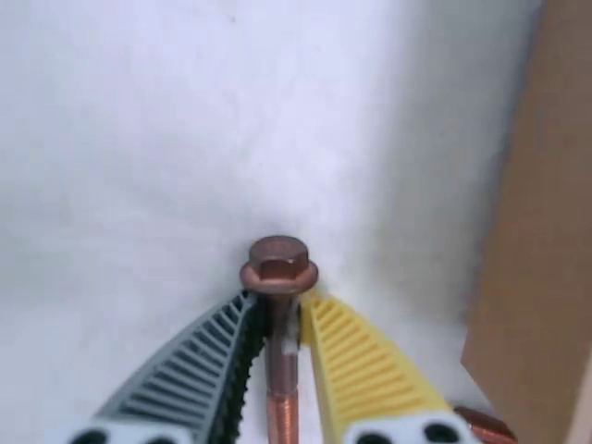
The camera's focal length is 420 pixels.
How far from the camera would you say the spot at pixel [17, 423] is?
approx. 15.8 centimetres
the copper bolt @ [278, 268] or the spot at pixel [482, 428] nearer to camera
the copper bolt @ [278, 268]
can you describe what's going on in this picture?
a gripper with one dark grey and one yellow ribbed finger is holding a copper-coloured flanged hex bolt, with its head pointing up the picture. behind it is a pale surface, and a brown cardboard-like panel runs down the right side. part of another copper-coloured piece shows near the bottom right.
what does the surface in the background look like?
plain, whitish and slightly mottled
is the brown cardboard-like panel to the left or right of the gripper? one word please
right
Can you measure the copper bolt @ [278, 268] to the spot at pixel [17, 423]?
approx. 12.7 centimetres
